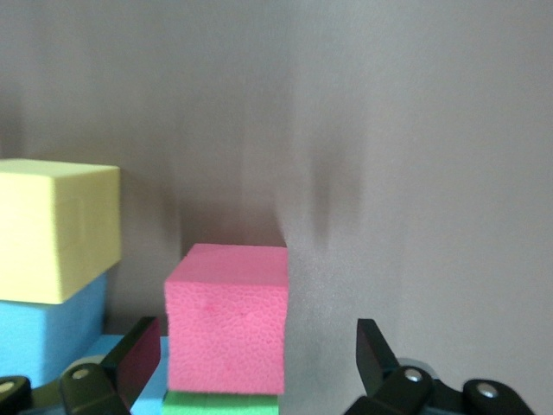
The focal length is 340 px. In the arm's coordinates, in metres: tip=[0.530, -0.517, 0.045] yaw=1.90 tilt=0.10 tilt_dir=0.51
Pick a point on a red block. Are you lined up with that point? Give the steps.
Red block: pixel (226, 316)
Where the gripper would land: (258, 337)
Gap right in the image ≈ -0.012 m
Gap up in the image ≈ 0.020 m
Image right, in the arm's axes = (cos(yaw), sin(yaw)) = (cos(1.90), sin(1.90)) = (-0.323, 0.946)
Image up, in the arm's axes = (-sin(yaw), cos(yaw)) = (-0.946, -0.323)
Move = gap right × image right + gap up × image up = -0.012 × (-0.323, 0.946) + 0.020 × (-0.946, -0.323) = (-0.015, -0.018) m
Target = tip + move = (0.530, -0.517) + (-0.015, -0.018) = (0.515, -0.535) m
Length of the move = √((-0.015)² + (-0.018)²) = 0.023 m
Lined up (within 0.02 m)? 0.023 ≥ 0.02, so no
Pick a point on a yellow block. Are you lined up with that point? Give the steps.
Yellow block: pixel (56, 230)
Where the gripper would land: (258, 337)
Gap right in the image ≈ -0.088 m
Gap up in the image ≈ 0.057 m
Image right, in the arm's axes = (cos(yaw), sin(yaw)) = (cos(1.90), sin(1.90)) = (-0.323, 0.946)
Image up, in the arm's axes = (-sin(yaw), cos(yaw)) = (-0.946, -0.323)
Move = gap right × image right + gap up × image up = -0.088 × (-0.323, 0.946) + 0.057 × (-0.946, -0.323) = (-0.025, -0.102) m
Target = tip + move = (0.530, -0.517) + (-0.025, -0.102) = (0.505, -0.619) m
Length of the move = √((-0.025)² + (-0.102)²) = 0.105 m
Lined up (within 0.02 m)? 0.105 ≥ 0.02, so no
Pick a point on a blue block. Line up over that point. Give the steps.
Blue block: pixel (47, 328)
Where the gripper would land: (258, 337)
Gap right in the image ≈ -0.100 m
Gap up in the image ≈ 0.009 m
Image right, in the arm's axes = (cos(yaw), sin(yaw)) = (cos(1.90), sin(1.90)) = (-0.323, 0.946)
Image up, in the arm's axes = (-sin(yaw), cos(yaw)) = (-0.946, -0.323)
Move = gap right × image right + gap up × image up = -0.100 × (-0.323, 0.946) + 0.009 × (-0.946, -0.323) = (0.024, -0.098) m
Target = tip + move = (0.530, -0.517) + (0.024, -0.098) = (0.554, -0.615) m
Length of the move = √(0.024² + (-0.098)²) = 0.101 m
Already lined up (within 0.02 m)? 0.101 ≥ 0.02, so no
